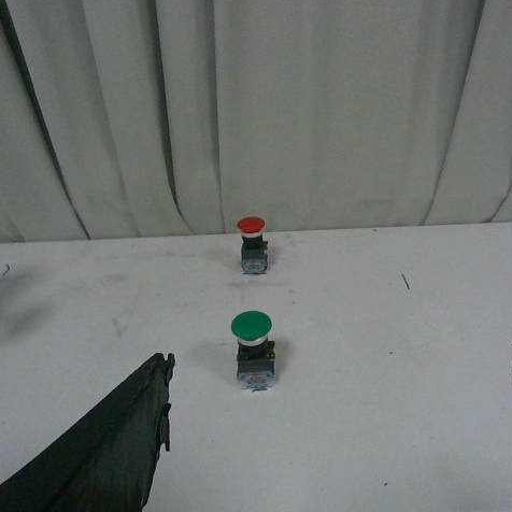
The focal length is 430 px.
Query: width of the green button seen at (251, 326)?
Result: 1.5 inches
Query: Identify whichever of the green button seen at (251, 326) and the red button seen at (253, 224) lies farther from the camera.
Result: the red button
